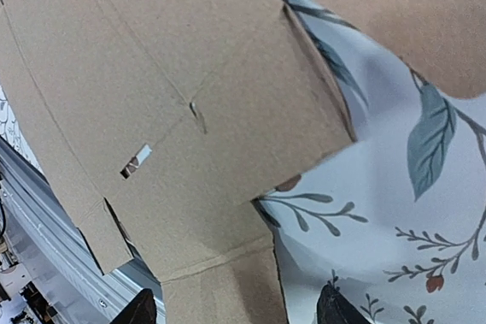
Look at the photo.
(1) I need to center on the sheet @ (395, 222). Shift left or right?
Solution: The sheet @ (395, 222)? right.
